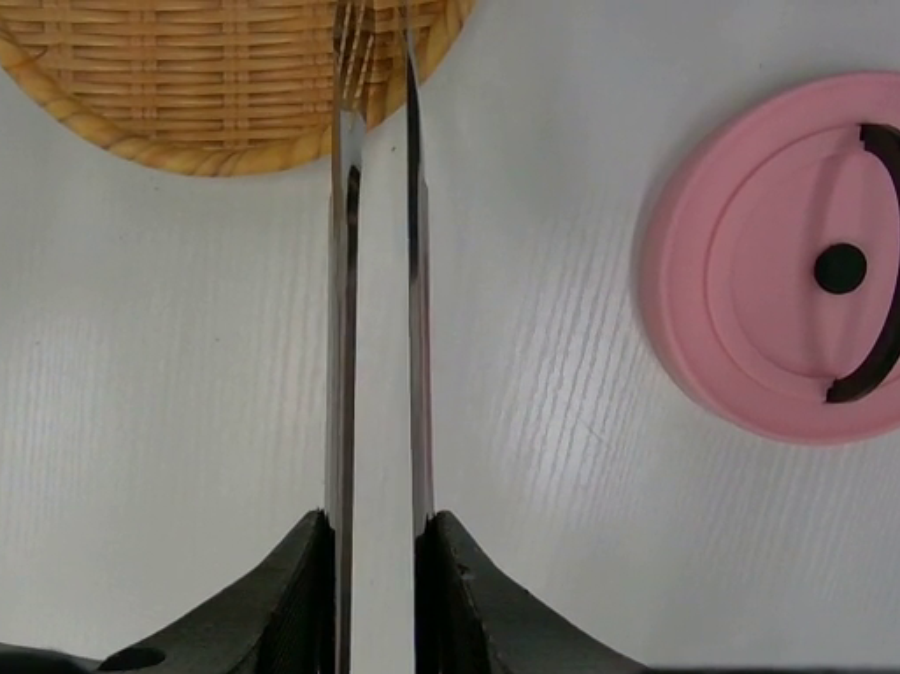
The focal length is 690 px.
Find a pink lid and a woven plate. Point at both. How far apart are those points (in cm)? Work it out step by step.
Pink lid: pixel (799, 267), depth ≈ 23.1 cm
Woven plate: pixel (181, 86), depth ≈ 22.5 cm
Offset in the image plane ≈ 21.5 cm
Depth offset = 23.1 − 22.5 = 0.6 cm
Distance = √(offset in the image plane² + depth offset²) = √(21.5² + 0.6²) = 21.5 cm
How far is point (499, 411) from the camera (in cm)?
26.3
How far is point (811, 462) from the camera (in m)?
0.262
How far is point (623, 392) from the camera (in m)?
0.259
